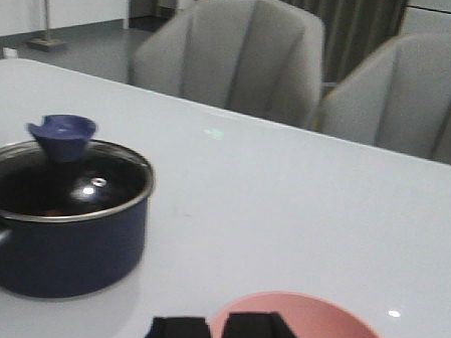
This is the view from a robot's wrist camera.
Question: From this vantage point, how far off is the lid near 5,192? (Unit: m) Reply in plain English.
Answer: The depth of the lid near 5,192 is 0.43 m.

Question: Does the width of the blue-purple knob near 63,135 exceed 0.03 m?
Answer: yes

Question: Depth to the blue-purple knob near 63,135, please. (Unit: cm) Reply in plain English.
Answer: Measured from the camera, the blue-purple knob near 63,135 is 43 cm away.

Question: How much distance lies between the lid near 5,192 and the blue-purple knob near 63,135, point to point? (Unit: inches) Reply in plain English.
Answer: The lid near 5,192 and the blue-purple knob near 63,135 sit about 3 in from each other.

